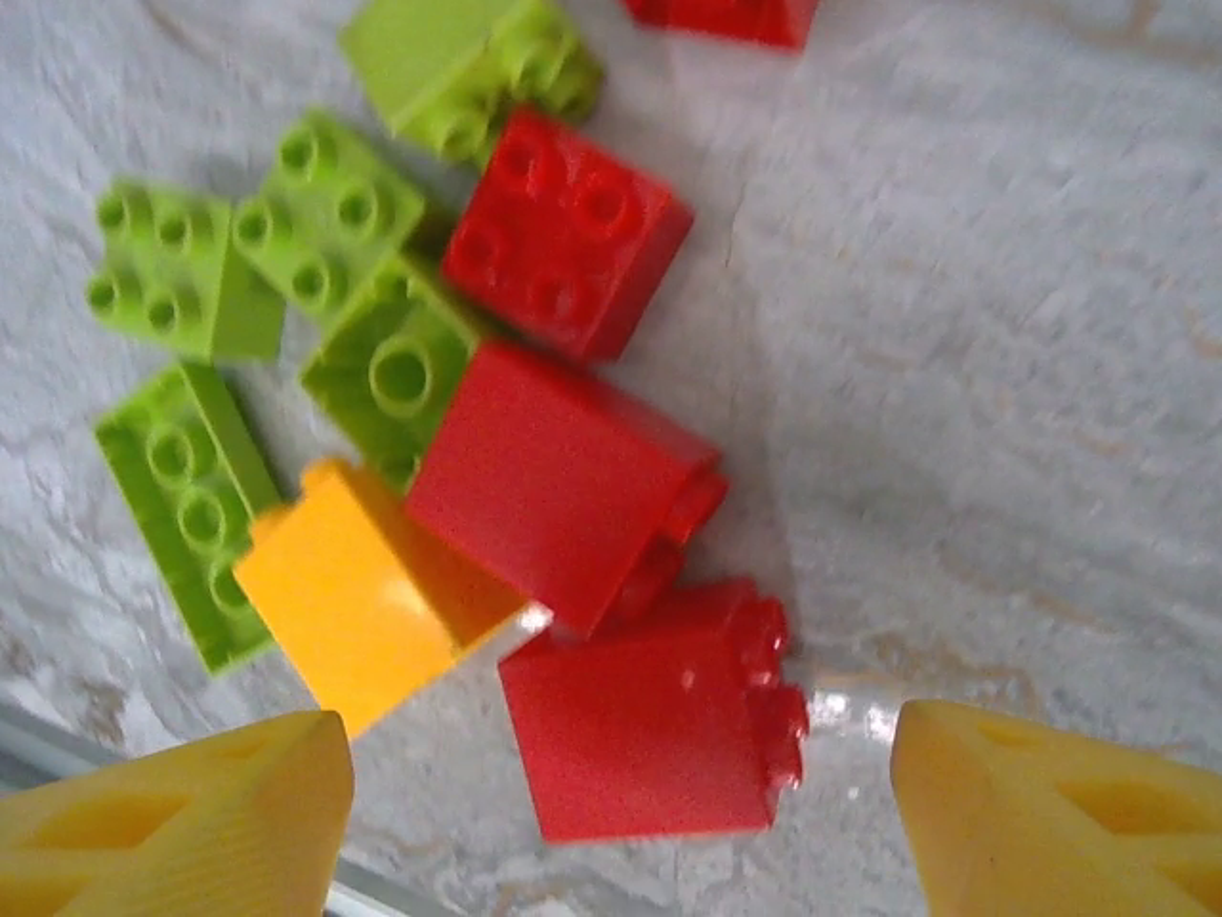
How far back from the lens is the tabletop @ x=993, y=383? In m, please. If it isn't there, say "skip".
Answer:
0.122
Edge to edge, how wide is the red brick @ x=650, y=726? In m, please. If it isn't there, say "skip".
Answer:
0.034
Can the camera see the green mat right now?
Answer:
no
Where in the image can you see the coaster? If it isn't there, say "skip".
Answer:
skip
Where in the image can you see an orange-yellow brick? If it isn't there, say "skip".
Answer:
x=373, y=593
